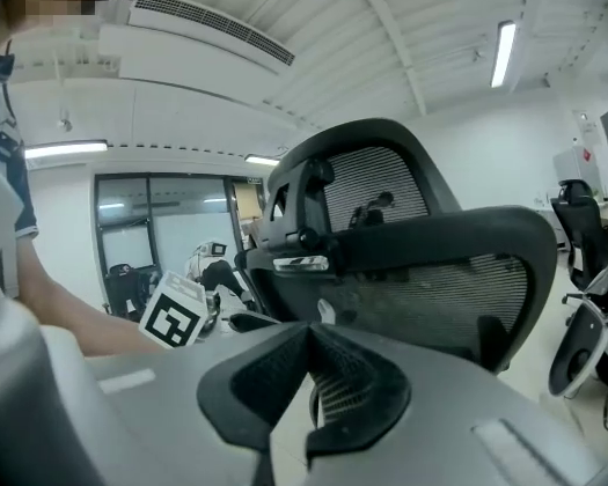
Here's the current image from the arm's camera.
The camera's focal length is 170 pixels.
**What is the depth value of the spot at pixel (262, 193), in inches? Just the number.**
166.8

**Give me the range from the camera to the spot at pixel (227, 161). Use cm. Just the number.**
326.5

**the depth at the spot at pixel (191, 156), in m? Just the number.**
2.731

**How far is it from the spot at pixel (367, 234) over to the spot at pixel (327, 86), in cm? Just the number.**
267.8

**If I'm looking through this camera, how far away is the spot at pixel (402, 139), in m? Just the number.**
0.164

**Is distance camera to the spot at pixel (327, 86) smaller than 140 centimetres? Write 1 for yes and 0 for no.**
0

